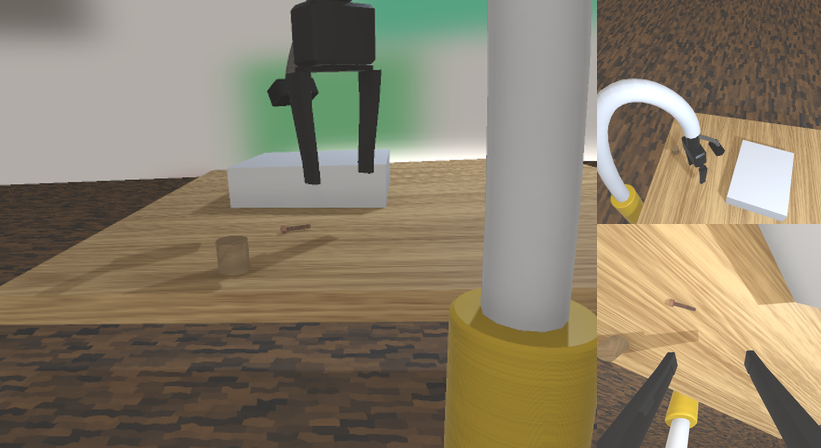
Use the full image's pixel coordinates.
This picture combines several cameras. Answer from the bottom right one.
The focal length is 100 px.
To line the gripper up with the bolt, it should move 0.042 m left and 0.046 m up.
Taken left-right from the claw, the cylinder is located 0.148 m left.
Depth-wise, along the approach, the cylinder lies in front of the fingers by 0.037 m.
